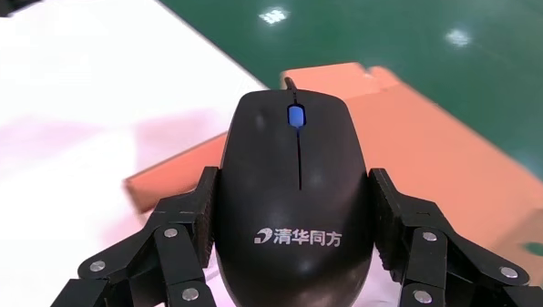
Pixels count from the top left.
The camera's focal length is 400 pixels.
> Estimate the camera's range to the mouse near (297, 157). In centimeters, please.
around 13.8cm
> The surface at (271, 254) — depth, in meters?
around 0.122m
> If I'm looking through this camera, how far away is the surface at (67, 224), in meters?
around 0.374m
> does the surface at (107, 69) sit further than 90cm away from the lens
no
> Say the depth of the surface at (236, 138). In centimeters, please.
around 15.0cm
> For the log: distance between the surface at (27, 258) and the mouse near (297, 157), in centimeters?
around 32.2cm
